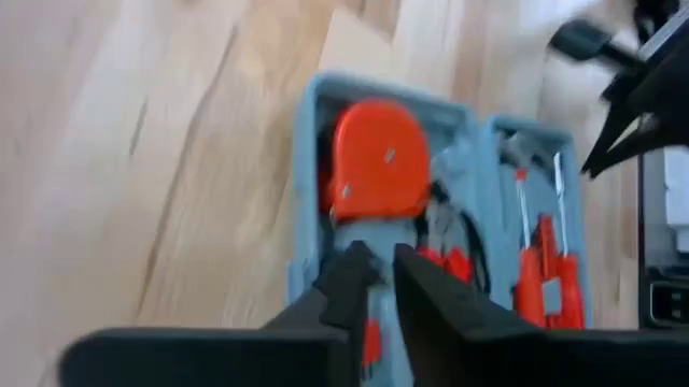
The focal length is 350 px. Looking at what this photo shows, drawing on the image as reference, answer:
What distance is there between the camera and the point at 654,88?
0.779 ft

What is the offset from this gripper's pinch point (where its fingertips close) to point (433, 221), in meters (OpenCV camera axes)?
(0.036, -0.006, 0.076)

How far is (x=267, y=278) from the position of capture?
160 mm

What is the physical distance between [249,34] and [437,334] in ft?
0.52

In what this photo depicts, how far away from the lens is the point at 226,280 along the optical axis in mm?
150

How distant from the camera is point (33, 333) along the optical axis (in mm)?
114

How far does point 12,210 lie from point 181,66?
0.08 metres

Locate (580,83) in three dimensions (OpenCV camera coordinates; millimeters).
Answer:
(251, -122, 371)

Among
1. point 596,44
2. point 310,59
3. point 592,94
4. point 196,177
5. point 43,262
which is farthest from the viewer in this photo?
point 592,94

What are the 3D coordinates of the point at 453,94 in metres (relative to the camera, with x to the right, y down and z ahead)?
(0.076, -0.074, 0.249)

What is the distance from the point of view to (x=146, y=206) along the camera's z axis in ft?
0.45

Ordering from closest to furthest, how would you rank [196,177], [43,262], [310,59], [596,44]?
[43,262] → [196,177] → [310,59] → [596,44]

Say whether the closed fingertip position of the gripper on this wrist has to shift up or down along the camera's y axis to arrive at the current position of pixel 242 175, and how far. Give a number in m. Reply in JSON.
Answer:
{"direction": "up", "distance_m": 0.029}

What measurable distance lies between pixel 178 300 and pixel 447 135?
166 millimetres

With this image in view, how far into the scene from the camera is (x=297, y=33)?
0.18 m

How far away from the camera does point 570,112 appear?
0.35m

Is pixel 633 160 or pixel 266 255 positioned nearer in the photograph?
pixel 266 255

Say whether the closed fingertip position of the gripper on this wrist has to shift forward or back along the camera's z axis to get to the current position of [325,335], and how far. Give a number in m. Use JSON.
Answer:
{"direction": "back", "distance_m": 0.074}

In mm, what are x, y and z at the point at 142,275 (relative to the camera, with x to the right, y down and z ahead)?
(-79, 30, 133)

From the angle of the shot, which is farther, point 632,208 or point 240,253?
point 632,208

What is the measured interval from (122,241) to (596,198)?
1.376ft

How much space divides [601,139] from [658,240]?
262 mm

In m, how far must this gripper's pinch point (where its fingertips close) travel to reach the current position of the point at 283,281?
0.07

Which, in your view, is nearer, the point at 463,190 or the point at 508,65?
the point at 463,190

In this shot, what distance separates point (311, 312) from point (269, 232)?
0.343 ft

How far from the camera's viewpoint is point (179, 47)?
14.8 centimetres

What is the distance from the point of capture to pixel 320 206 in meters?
0.16
